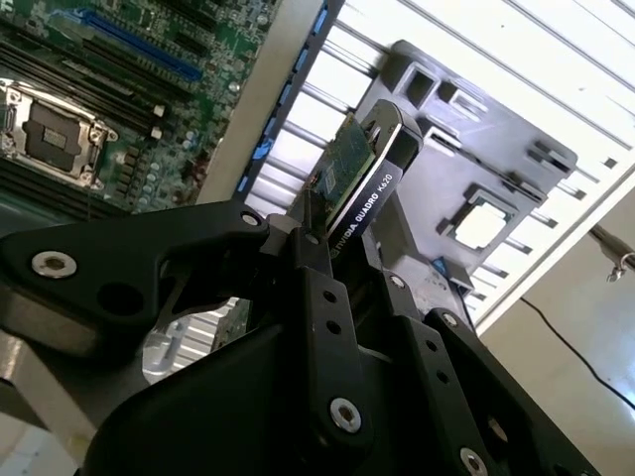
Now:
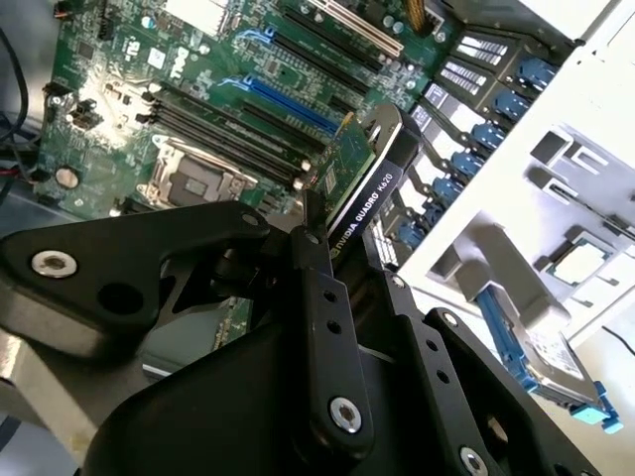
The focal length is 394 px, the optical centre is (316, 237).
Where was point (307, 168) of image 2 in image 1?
[160, 113]
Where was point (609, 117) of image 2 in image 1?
[493, 61]
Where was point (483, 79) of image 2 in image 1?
out of view
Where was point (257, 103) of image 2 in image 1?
[103, 43]
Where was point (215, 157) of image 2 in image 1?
[67, 103]
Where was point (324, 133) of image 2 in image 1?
[180, 77]
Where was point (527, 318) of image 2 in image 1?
hidden
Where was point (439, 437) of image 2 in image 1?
on the gripper
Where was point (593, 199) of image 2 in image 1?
[484, 153]
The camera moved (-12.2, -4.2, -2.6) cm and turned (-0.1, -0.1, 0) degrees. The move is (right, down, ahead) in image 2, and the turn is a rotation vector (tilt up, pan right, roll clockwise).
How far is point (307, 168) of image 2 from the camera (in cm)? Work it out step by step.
Match in image 1: (160, 113)
Lens distortion: small
Corrected for the turn = (160, 113) rotated by (0.1, 0.1, 0) degrees = (161, 112)
Disparity in x = 161 - 307 = -146 px
Pixels from centre = 161 - 316 = -155 px
Depth = (focal length * move right - pixels from centre * move ahead) / disparity = (394 * (-12.2) - (-155) * (-2.6)) / (-146) = (-4806.8 - 403) / (-146) = -5209.8 / (-146) = 35.7 cm
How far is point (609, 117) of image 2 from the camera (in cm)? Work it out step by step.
Match in image 1: (493, 61)
Lens distortion: small
Corrected for the turn = (493, 61) rotated by (0.1, 0.1, 0) degrees = (494, 60)
Disparity in x = 494 - 609 = -115 px
Pixels from centre = 494 - 316 = 178 px
Depth = (focal length * move right - pixels from centre * move ahead) / disparity = (394 * (-12.2) - 178 * (-2.6)) / (-115) = (-4806.8 - (-462.8)) / (-115) = -4344 / (-115) = 37.8 cm
